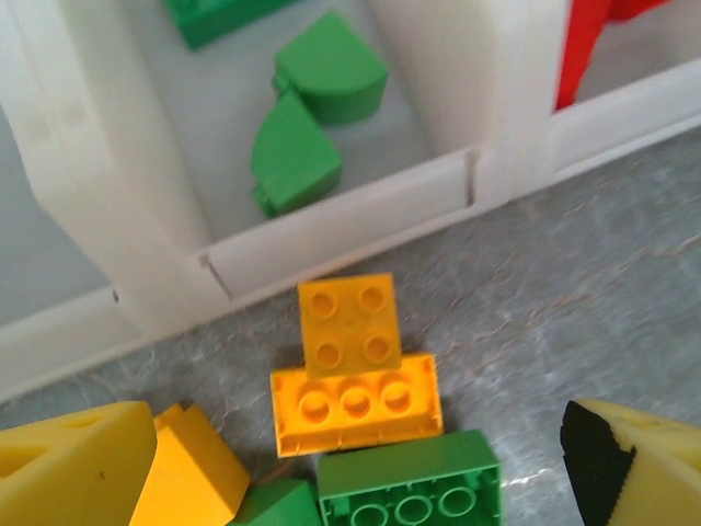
Once the picture is given a quarter turn to the left, is the green lego at pixel <439, 481> positioned higher or lower than the green brick at pixel <280, 503>?
A: lower B: higher
=> B
Which way, left or right, would the green brick at pixel <280, 503> travel in the picture if someone kicked it straight at the green lego at pixel <439, 481>?
A: left B: right
=> B
Suppose a haze effect is added that grows stronger toward the top of the picture; which of the small orange-yellow rectangular plastic brick at pixel <376, 408> or the green brick at pixel <280, 503> looks hazier?
A: the green brick B: the small orange-yellow rectangular plastic brick
=> B
